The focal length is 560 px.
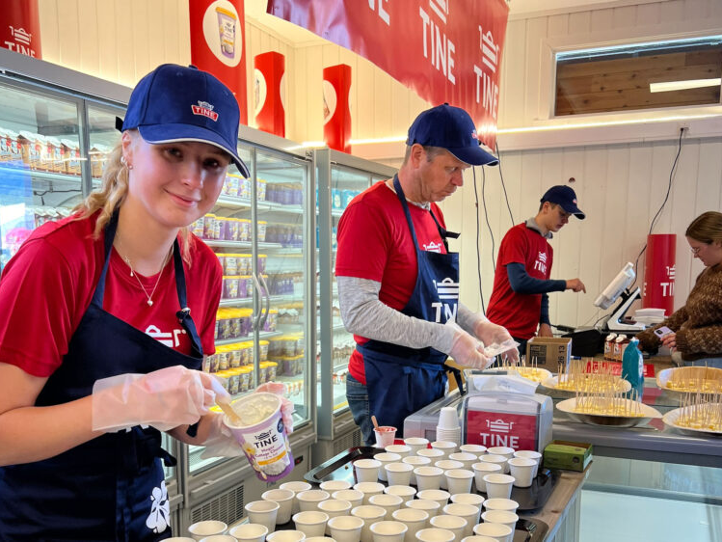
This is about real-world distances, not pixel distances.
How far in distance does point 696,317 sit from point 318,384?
2676 mm

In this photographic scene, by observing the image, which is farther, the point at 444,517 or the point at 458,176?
the point at 458,176

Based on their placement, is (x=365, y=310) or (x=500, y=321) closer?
(x=365, y=310)

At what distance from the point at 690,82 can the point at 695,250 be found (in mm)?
2283

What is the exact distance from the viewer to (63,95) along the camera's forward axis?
2.45 m

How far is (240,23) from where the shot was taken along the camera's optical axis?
336 centimetres

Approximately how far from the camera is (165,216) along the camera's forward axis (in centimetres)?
118

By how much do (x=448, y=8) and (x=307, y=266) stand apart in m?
2.25

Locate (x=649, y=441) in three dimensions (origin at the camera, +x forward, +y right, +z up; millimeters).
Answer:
(1750, 901, -532)

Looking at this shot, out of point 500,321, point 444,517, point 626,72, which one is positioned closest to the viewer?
point 444,517

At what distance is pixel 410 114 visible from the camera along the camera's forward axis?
569 centimetres

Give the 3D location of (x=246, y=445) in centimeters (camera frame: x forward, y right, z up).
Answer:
(113, -23, -35)

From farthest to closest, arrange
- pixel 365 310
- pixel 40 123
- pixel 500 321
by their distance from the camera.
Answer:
pixel 500 321 > pixel 40 123 > pixel 365 310

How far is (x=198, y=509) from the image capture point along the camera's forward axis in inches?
130

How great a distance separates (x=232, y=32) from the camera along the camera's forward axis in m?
3.30

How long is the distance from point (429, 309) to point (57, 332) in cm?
141

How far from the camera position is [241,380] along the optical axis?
394cm

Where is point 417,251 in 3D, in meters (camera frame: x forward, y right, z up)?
(2.17, 0.22, 0.08)

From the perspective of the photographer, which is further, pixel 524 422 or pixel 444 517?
pixel 524 422

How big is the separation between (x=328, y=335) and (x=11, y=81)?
2726 mm

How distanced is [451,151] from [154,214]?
1288 mm

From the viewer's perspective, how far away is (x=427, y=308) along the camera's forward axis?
7.17 ft

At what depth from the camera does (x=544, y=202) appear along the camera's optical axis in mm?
4224
